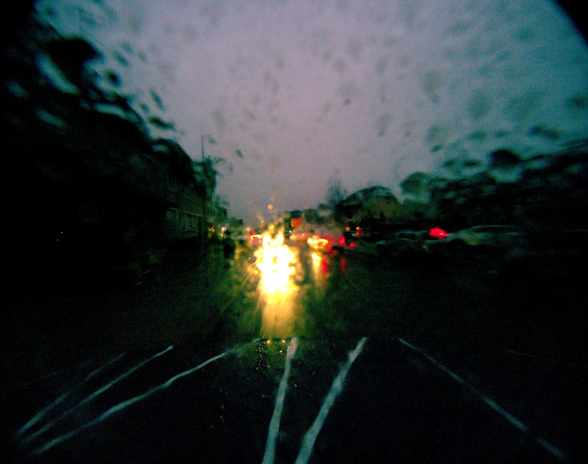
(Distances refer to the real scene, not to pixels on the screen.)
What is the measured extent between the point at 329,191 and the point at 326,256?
11.6m

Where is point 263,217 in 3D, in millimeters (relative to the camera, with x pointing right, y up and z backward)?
(-11435, 6084, -73803)

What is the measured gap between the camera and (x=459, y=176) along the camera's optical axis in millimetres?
8357

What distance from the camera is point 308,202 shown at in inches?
1507

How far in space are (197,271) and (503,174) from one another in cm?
4043

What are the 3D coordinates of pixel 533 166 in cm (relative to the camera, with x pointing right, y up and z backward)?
(2963, 837, -2562)

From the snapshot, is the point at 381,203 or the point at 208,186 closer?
the point at 208,186

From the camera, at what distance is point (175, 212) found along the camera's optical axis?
16.4 meters

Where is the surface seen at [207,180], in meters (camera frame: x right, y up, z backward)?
(-2.52, 1.54, -5.97)

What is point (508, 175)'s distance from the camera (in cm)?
2797

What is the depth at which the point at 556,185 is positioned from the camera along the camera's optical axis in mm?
21237

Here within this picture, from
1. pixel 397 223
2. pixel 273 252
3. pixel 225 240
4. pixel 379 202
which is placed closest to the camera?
pixel 225 240

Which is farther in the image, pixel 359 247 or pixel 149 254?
pixel 359 247

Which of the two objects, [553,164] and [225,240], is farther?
[553,164]

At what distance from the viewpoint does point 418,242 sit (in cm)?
1035

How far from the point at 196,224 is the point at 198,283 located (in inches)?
676

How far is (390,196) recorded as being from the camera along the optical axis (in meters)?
46.8

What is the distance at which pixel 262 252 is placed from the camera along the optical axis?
17.7m

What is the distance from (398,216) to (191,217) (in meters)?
43.7

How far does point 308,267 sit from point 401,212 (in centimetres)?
4577

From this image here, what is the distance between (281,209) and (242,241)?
856 inches

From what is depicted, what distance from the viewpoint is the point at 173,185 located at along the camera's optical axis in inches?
638

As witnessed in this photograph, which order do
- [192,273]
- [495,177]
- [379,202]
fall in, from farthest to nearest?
[379,202] → [495,177] → [192,273]
